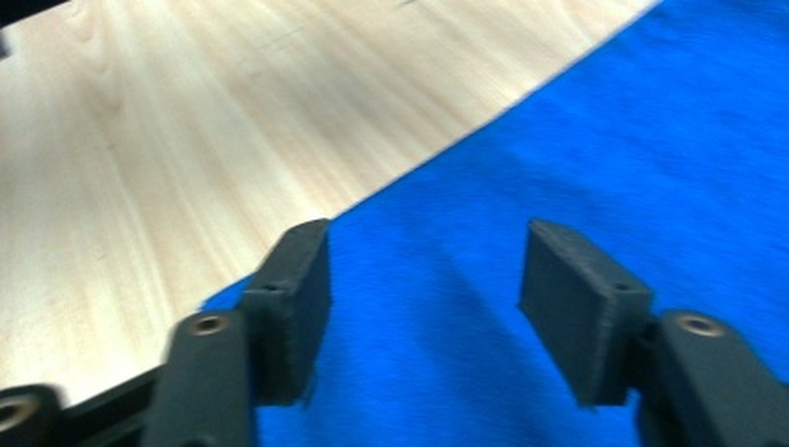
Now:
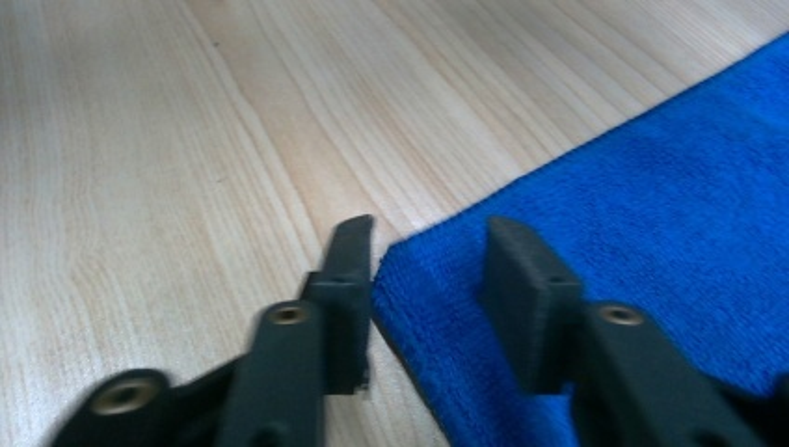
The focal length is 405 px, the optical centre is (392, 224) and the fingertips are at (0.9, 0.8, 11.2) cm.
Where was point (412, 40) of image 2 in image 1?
[258, 123]
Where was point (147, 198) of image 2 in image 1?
[46, 277]
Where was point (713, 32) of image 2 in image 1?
[498, 83]
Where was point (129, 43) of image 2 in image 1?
[44, 156]
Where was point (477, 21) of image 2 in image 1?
[312, 100]
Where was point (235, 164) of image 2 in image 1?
[114, 243]
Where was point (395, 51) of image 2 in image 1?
[245, 134]
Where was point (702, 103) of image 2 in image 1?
[478, 144]
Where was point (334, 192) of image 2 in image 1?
[184, 256]
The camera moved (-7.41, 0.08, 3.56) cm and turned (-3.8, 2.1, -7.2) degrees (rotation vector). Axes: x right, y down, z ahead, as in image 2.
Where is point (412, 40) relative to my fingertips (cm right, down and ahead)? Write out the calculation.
In image 1: (258, 123)
Lens distortion: small
Corrected for the turn = (258, 123) rotated by (3.8, -2.1, 7.2) degrees = (254, 75)
Shift in x = 254 - 412 = -158 px
Pixels from centre = 254 - 392 = -138 px
Depth = (focal length * move right - pixels from centre * move ahead) / shift = (405 * (-7.41) - (-138) * 3.56) / (-158) = (-3001.05 - (-491.28)) / (-158) = -2509.77 / (-158) = 15.9 cm
Right of the camera = (x - centre x) * depth / focal length = (412 - 392) * 15.9 / 405 = 0.8 cm
Down from the camera = (y - centre y) * depth / focal length = (40 - 224) * 15.9 / 405 = -7.2 cm
Offset = (right, down, depth) - fingertips = (0.8, -7.2, 15.9) - (0.9, 0.8, 11.2) = (-0.1, -8.0, 4.7) cm
Would the fingertips close on that exact spot? no
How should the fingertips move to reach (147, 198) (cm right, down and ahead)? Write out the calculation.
In image 1: (46, 277)
Lens distortion: small
Corrected for the turn = (46, 277) rotated by (3.8, -2.1, 7.2) degrees = (18, 205)
Shift in x = 18 - 147 = -129 px
Pixels from centre = 18 - 392 = -374 px
Depth = (focal length * move right - pixels from centre * move ahead) / shift = (405 * (-7.41) - (-374) * 3.56) / (-129) = (-3001.05 - (-1331.44)) / (-129) = -1669.61 / (-129) = 12.9 cm
Right of the camera = (x - centre x) * depth / focal length = (147 - 392) * 12.9 / 405 = -7.8 cm
Down from the camera = (y - centre y) * depth / focal length = (198 - 224) * 12.9 / 405 = -0.8 cm
Offset = (right, down, depth) - fingertips = (-7.8, -0.8, 12.9) - (0.9, 0.8, 11.2) = (-8.7, -1.6, 1.7) cm
Would the fingertips close on that exact spot? no
